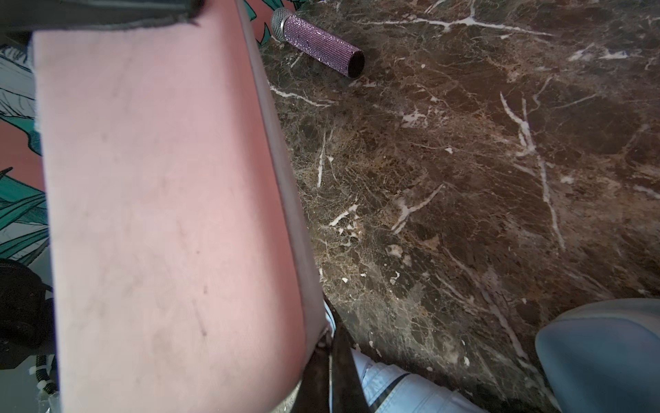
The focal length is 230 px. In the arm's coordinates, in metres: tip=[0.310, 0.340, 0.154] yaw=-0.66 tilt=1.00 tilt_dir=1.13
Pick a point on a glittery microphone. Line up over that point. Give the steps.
Glittery microphone: pixel (324, 46)
Where the gripper would land: (328, 344)
Offset right in the image ≈ -0.036 m
Offset up in the image ≈ 0.377 m
Image right, in the arm's axes = (cos(yaw), sin(yaw)) = (cos(-0.66), sin(-0.66)) = (0.790, -0.613)
Image up, in the arm's axes = (-sin(yaw), cos(yaw)) = (0.613, 0.790)
Move = offset right * image right + offset up * image up = -0.036 * (0.790, -0.613) + 0.377 * (0.613, 0.790) = (0.203, 0.320) m
Target = tip + move = (0.310, 0.340) + (0.203, 0.320) = (0.513, 0.660) m
Distance to move = sqrt(0.203^2 + 0.320^2) = 0.379 m
Already lined up (within 0.02 m)? 0.379 >= 0.02, so no
